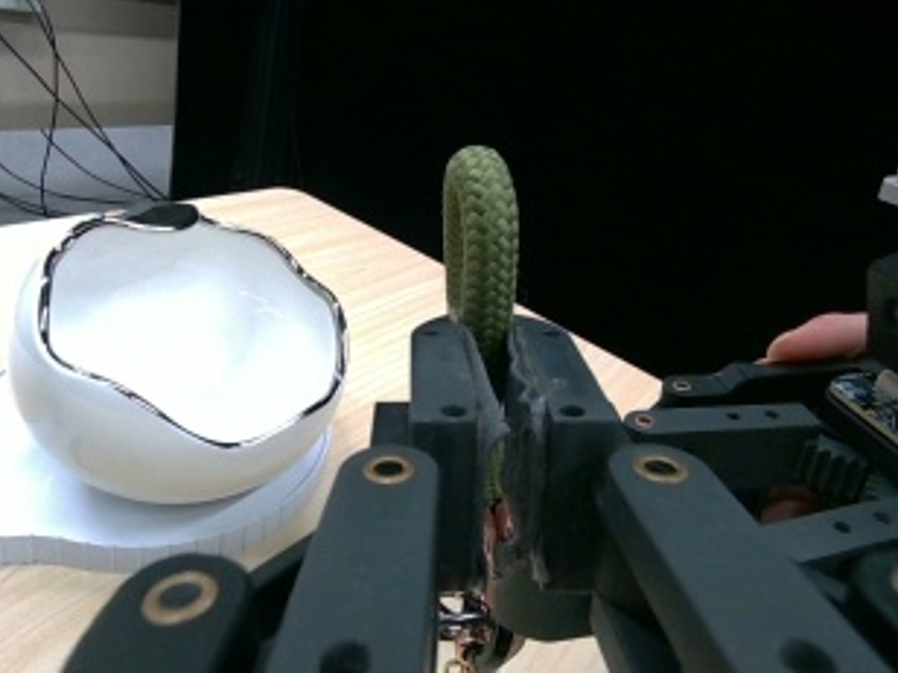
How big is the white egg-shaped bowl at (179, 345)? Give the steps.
True span ≈ 12.2 cm
Edges: (17, 297), (327, 418)
Span in pixels = sqrt((327 - 17)^2 + (418 - 297)^2) = 333 px
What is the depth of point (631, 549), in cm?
6.4
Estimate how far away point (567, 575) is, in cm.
9.9
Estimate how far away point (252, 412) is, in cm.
30.6
